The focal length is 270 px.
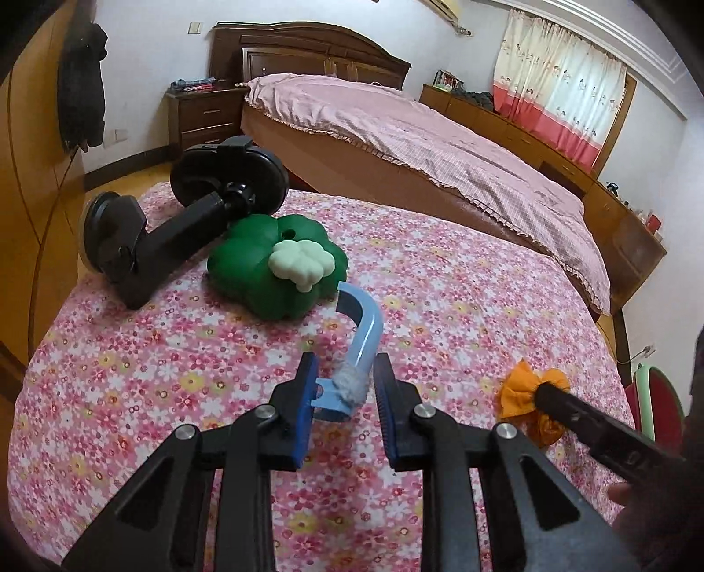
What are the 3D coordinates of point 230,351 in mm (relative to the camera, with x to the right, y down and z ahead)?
(-66, 34, 139)

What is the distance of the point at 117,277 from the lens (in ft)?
0.37

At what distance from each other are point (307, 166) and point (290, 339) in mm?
1108

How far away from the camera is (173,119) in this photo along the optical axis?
1082mm

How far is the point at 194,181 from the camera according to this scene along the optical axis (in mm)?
183

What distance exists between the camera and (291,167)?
45.75 inches

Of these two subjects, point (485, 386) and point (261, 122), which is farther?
point (261, 122)

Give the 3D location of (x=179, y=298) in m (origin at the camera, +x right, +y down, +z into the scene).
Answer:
(-0.111, 0.005, 0.152)

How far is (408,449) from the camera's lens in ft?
0.22

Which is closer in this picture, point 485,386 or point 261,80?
point 485,386

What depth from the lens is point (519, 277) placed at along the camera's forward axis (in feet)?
0.88

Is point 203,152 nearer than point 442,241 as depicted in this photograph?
Yes

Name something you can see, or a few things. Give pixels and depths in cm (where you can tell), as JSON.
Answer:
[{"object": "orange wad", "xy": [513, 392], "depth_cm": 14.6}, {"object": "green clover-shaped toy", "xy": [264, 273], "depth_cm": 14.9}, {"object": "wooden wardrobe", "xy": [27, 220]}, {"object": "bed", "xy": [440, 145]}, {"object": "pink flowered tablecloth", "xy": [440, 299], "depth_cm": 20.7}, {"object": "black suction-cup mount", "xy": [176, 220], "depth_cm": 14.3}]

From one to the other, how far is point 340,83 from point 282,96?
0.66m

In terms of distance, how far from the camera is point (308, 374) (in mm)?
97

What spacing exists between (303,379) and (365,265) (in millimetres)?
137

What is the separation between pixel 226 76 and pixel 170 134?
21.14 inches

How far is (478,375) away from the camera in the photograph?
16.4cm
